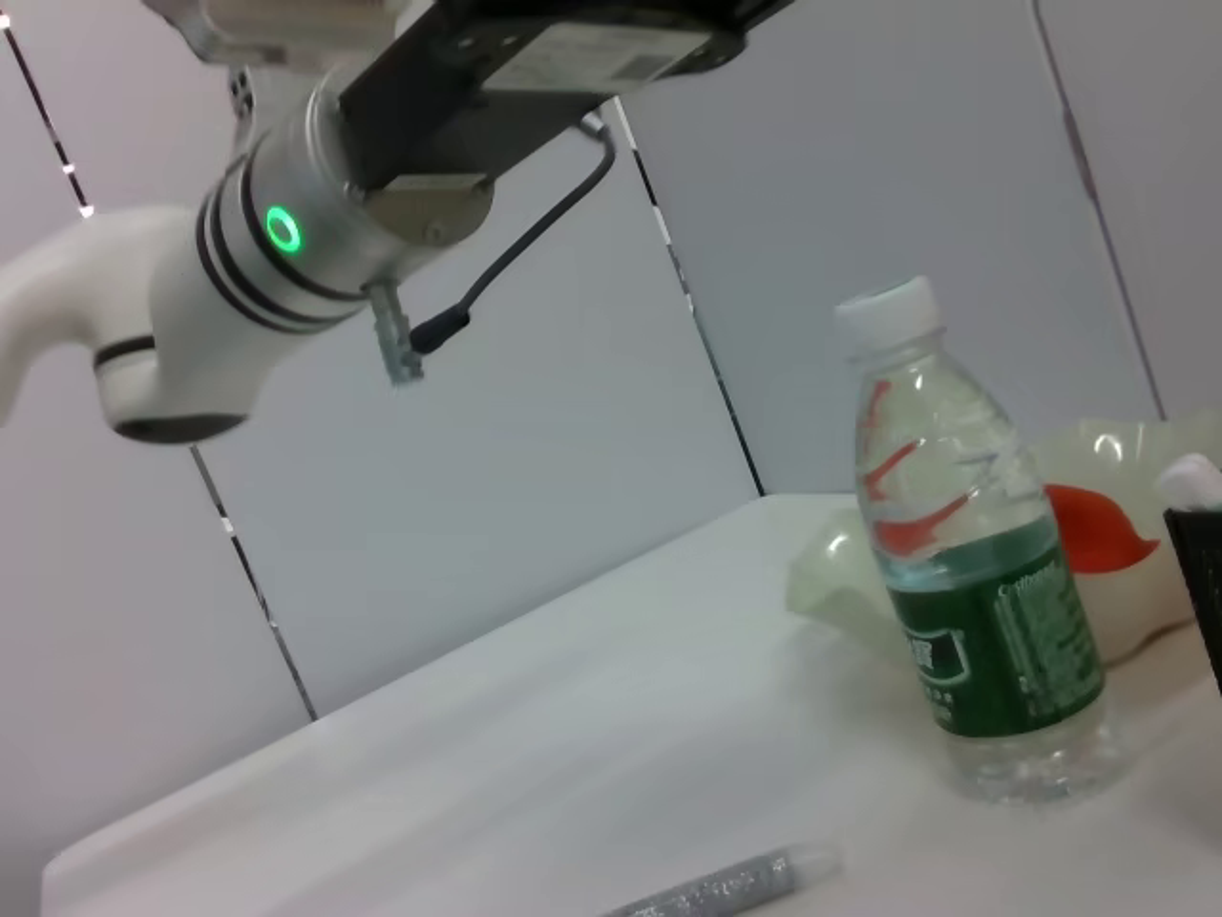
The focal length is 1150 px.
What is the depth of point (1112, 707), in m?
0.397
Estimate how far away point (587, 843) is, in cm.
48.0
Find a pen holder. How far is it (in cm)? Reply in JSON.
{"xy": [1194, 530], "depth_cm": 28.4}
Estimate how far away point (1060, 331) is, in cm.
65.0
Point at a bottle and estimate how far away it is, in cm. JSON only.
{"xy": [957, 511], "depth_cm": 36.9}
